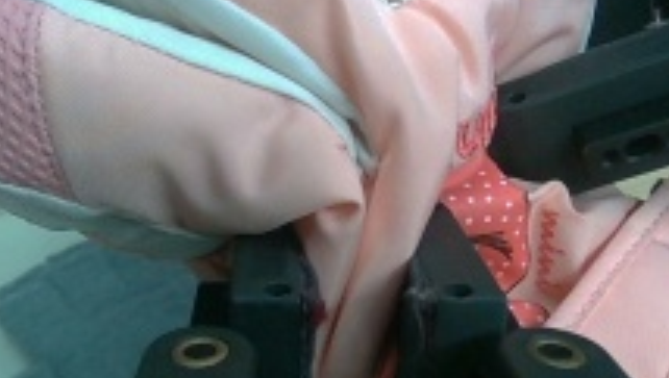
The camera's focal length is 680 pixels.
Seen from the camera, the glove at x=239, y=51 lies at a depth of 8 centimeters.
The spot at pixel x=395, y=129 appears at a camera distance of 8 centimeters.
Measured point to point, the glove at x=239, y=51 and the spot at pixel x=204, y=235 are 3 centimeters apart.
